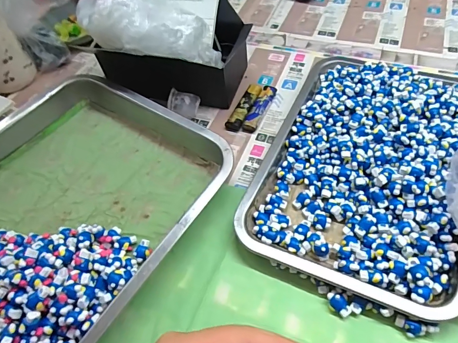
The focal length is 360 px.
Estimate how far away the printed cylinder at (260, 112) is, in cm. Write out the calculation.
Endpoints: (272, 86), (245, 132)
Physical span ≈ 7.0 cm
Apparent span = √((272 - 245)² + (132 - 86)²) = 53 px
Distance from the camera = focal length × physical span / apparent span = 360 × 7.0 / 53 = 47.5 cm
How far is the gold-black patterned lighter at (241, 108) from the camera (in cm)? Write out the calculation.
Endpoints: (258, 85), (229, 131)
Physical span ≈ 7.3 cm
Apparent span = √((258 - 229)² + (131 - 85)²) = 54 px
Distance from the camera = focal length × physical span / apparent span = 360 × 7.3 / 54 = 48.7 cm
